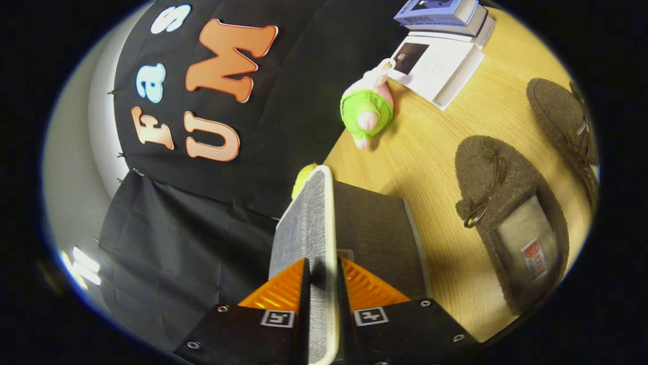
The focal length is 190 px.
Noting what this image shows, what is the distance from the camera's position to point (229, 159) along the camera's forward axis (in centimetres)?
89.8

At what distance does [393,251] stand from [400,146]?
0.251 metres

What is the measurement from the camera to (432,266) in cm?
21.7

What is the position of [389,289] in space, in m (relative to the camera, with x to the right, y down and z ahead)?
(0.040, 0.074, 0.094)

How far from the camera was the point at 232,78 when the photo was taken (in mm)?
571

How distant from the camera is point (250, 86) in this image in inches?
23.97

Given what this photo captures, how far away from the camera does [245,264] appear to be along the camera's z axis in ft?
2.922

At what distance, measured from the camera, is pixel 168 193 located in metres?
0.914

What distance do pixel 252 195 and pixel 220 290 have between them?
681 mm

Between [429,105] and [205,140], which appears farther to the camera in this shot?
[205,140]

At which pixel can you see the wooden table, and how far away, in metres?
[439,154], 0.268 metres

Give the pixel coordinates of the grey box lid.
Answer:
[307,224]

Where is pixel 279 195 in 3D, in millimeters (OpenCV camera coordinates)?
(-265, 93, 1122)

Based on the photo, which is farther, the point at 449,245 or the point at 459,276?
the point at 449,245

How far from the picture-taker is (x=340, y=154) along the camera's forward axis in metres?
0.650

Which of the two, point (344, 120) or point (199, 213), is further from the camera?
point (199, 213)

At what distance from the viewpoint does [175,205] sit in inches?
35.28

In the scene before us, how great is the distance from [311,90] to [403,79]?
39.2cm

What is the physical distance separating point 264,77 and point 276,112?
0.575ft
